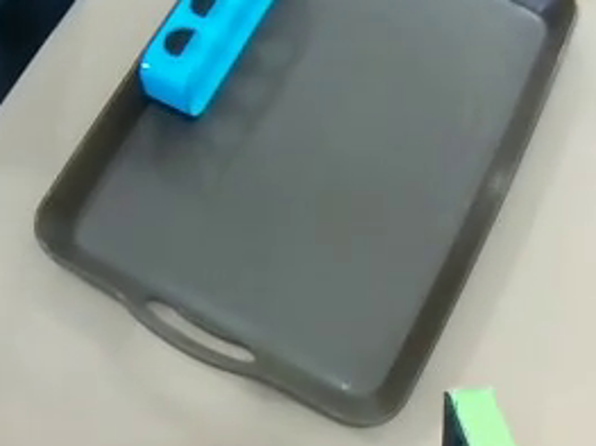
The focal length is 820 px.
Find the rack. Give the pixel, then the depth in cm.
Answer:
(216, 7), 59.3 cm

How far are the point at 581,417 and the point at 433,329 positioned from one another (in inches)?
5.15

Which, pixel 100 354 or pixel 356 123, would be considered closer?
pixel 100 354

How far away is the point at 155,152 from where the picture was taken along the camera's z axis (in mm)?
607

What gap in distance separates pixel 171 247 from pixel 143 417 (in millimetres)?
122

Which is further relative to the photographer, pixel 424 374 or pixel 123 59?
pixel 123 59

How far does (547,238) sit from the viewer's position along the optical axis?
0.60 metres

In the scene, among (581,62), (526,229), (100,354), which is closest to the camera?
(100,354)

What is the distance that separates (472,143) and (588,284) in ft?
0.45

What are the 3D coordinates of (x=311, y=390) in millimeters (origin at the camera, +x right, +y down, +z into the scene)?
(11, 111, 541)

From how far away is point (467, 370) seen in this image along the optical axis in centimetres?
56.4

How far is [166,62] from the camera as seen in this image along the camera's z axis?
56.9 cm

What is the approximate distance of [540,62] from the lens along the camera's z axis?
2.078 feet

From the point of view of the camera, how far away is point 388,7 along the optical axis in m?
0.65

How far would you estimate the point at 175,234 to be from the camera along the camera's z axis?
0.58 meters

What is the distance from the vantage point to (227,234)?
23.08 inches

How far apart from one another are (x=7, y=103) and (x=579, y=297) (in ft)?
1.52

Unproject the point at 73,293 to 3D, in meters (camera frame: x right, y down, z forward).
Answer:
(-0.159, 0.051, 0.572)
